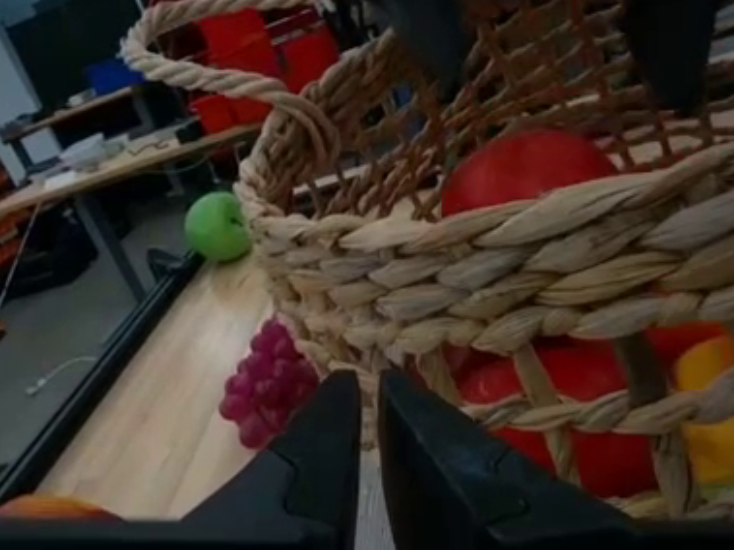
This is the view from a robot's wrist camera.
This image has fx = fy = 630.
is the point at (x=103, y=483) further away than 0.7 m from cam No.
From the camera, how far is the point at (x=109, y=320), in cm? ~340.9 cm.
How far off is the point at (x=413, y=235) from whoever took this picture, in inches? ~5.3 in.
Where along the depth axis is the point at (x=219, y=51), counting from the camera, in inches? ~86.0 in.
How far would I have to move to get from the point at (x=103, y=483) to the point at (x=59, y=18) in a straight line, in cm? ~549.4 cm.
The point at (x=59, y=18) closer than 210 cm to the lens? No.
